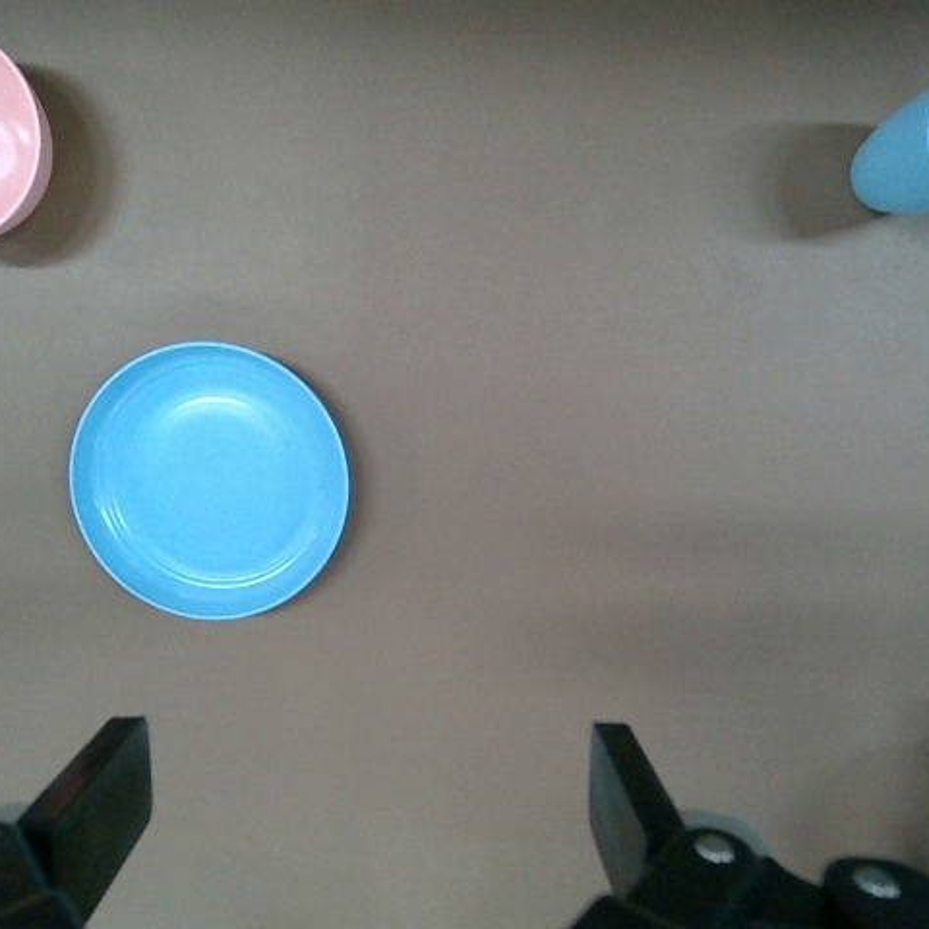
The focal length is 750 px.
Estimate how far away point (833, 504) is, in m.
0.54
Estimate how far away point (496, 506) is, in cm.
54.8
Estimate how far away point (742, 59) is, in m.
0.50
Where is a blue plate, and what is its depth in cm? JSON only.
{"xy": [211, 480], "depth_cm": 54.4}
